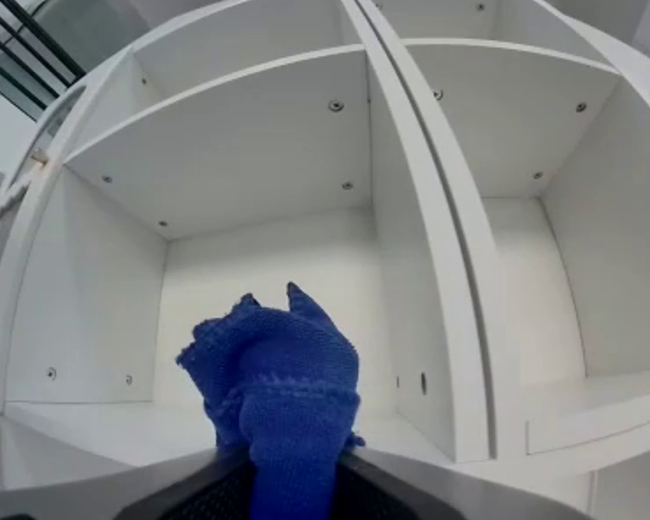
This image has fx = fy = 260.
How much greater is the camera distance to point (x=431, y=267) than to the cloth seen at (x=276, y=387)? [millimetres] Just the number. 50
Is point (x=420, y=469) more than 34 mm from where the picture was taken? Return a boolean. True
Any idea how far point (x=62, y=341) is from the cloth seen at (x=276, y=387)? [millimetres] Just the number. 342
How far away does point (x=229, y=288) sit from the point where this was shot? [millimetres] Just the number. 414
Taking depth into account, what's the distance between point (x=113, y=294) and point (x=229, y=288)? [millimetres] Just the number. 183
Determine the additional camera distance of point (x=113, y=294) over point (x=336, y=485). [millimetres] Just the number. 253
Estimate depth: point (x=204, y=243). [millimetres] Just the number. 459
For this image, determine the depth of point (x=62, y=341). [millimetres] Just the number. 224
